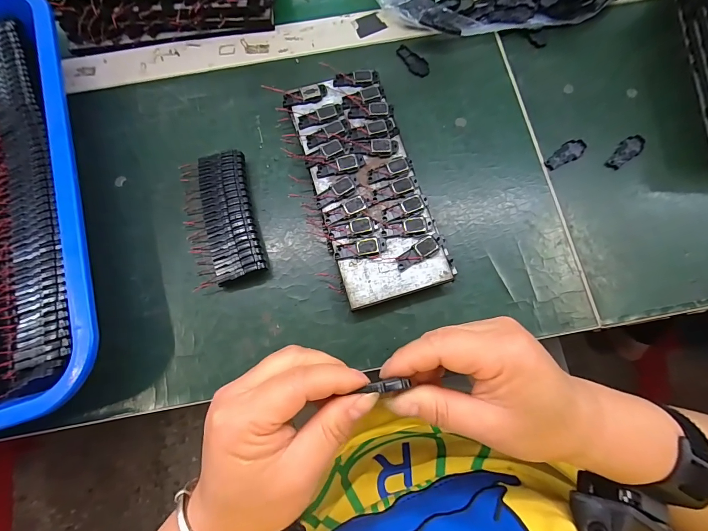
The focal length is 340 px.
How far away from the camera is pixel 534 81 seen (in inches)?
12.50

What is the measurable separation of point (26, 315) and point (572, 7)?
0.519 m

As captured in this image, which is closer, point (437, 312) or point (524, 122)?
point (437, 312)

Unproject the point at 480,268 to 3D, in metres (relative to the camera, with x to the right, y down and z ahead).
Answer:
(0.101, 0.002, 0.275)

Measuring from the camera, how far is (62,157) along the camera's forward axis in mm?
254

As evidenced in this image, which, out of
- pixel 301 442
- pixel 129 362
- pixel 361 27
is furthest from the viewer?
pixel 361 27

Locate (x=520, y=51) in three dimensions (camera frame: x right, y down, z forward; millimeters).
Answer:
(159, -204, 328)

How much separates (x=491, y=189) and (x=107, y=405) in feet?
1.117

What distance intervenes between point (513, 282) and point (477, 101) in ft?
0.555

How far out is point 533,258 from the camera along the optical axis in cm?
27.5

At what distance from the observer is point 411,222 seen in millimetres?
262

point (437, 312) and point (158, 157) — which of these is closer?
point (437, 312)

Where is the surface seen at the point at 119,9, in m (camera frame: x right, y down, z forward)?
(-0.212, -0.233, 0.311)

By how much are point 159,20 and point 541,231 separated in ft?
1.287

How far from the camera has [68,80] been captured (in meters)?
0.327

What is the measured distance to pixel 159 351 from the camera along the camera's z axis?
26.0 centimetres

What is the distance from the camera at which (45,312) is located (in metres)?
0.237

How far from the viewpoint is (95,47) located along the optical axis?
333 millimetres

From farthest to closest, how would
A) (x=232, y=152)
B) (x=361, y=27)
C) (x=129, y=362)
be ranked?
(x=361, y=27) → (x=232, y=152) → (x=129, y=362)

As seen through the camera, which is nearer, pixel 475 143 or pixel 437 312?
pixel 437 312

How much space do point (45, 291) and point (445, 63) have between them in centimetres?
37.8

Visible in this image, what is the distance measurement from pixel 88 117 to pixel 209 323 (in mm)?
229

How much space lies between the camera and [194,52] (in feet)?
1.092
